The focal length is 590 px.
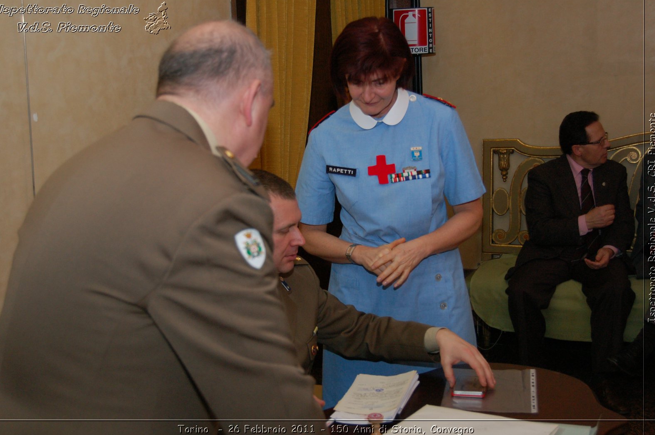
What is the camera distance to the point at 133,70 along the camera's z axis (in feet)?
7.42

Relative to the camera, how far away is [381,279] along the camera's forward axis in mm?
1756

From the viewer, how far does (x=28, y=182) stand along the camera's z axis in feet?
6.11

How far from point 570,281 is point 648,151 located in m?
0.97

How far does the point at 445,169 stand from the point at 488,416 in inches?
35.8

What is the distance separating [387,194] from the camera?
190cm

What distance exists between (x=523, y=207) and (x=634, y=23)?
4.96 feet

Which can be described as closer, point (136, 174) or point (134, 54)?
point (136, 174)

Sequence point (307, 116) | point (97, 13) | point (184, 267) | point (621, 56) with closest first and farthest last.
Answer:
point (184, 267) → point (97, 13) → point (307, 116) → point (621, 56)

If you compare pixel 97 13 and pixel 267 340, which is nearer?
pixel 267 340

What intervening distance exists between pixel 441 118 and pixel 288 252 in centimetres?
68

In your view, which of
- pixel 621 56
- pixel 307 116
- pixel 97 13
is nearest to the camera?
pixel 97 13

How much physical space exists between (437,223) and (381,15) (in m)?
2.88

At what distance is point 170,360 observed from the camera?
88 centimetres

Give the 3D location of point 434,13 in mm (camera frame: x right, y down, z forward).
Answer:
(884, -1682, 4874)

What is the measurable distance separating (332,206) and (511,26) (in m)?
3.24

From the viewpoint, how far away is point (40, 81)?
1.87 metres

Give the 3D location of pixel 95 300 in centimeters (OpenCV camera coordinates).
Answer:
(-32, 12, 82)

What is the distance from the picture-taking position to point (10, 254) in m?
1.81

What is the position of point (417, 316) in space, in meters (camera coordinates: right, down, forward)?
(0.30, 0.33, 1.95)

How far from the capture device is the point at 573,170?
3798 mm

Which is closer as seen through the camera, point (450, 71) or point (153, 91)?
point (153, 91)

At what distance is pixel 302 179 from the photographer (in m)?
2.04
